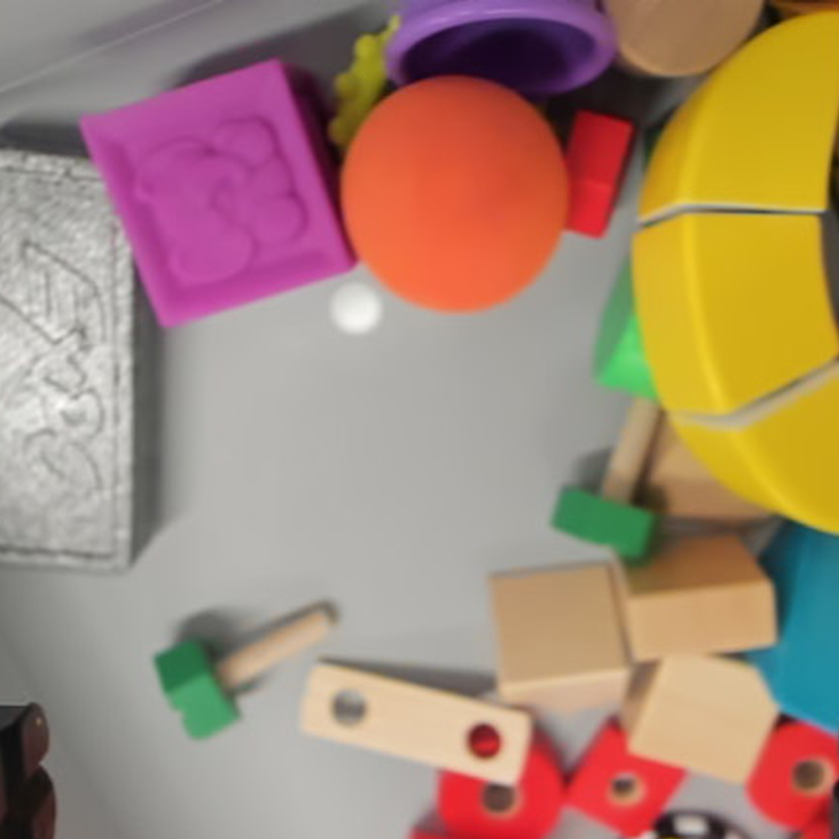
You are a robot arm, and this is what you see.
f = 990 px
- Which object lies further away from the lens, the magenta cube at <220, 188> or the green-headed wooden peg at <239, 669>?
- The green-headed wooden peg.
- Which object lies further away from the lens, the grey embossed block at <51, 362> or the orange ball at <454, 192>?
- The grey embossed block.
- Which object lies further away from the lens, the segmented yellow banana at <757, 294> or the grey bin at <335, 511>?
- The grey bin.
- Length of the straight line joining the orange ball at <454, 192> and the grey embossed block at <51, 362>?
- 0.132 metres.
